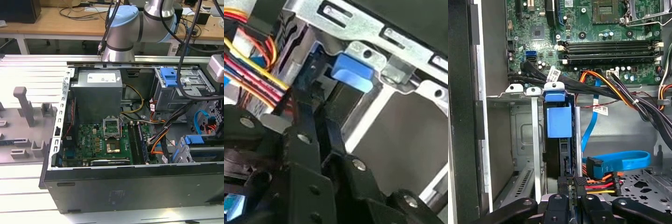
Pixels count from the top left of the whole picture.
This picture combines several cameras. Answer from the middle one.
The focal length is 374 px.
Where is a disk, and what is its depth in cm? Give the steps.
Pixel: (352, 68)
Opposite edges: (334, 64), (371, 81)
Size in the image = √((371 − 334)² + (81 − 64)²) = 41 px
Real size ≈ 1.6 cm
Depth = focal length × real size / size in the image = 374 × 1.6 / 41 = 14.6 cm
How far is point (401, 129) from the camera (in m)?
0.244
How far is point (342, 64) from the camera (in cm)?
14.7
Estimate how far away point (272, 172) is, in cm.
11.2
